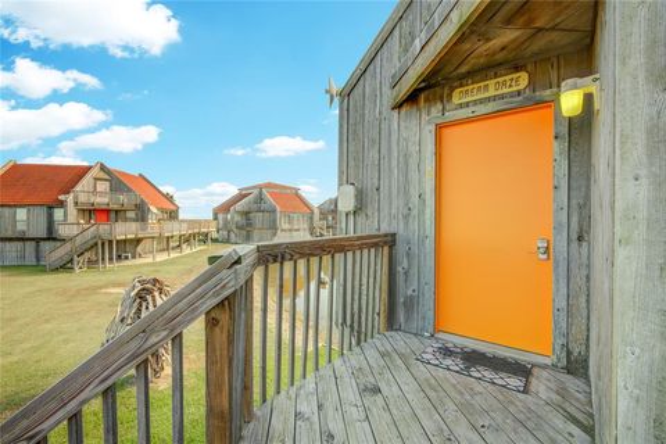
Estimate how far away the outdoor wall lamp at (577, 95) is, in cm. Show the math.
Edges: (574, 77), (574, 117)
Real span ≈ 24.3 cm
Apparent span = 117 - 77 = 40 px
Focal length ≈ 310 px
Distance from the camera = focal length × real span / apparent span = 310 × 24.3 / 40 = 188.3 cm
